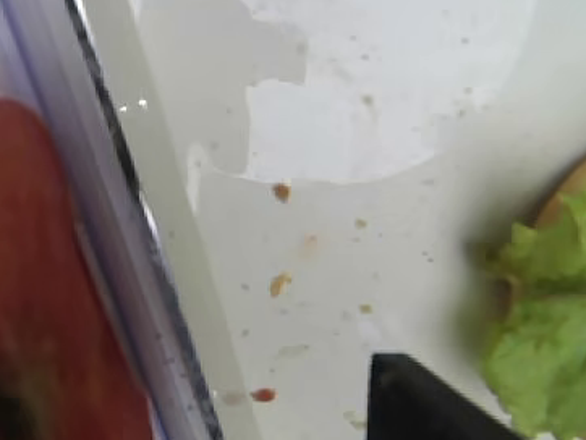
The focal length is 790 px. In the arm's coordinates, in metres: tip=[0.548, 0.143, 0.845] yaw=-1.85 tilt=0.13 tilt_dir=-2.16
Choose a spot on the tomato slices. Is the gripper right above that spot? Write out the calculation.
Tomato slices: pixel (36, 416)
Spot straight below the gripper: (144, 248)
Error right in the picture ≈ -0.022 m
Error up in the picture ≈ 0.000 m
Picture right, in the arm's axes = (cos(yaw), sin(yaw)) = (cos(-1.85), sin(-1.85)) = (-0.276, -0.961)
Picture up, in the arm's axes = (-sin(yaw), cos(yaw)) = (0.961, -0.276)
Move = error right · picture right + error up · picture up = -0.022 · (-0.276, -0.961) + 0.000 · (0.961, -0.276) = (0.006, 0.021) m
Target = tip + move = (0.548, 0.143) + (0.006, 0.021) = (0.554, 0.164) m
Length of the move = √(0.006² + 0.021²) = 0.022 m
Lined up (within 0.02 m)? 0.022 ≥ 0.02, so no
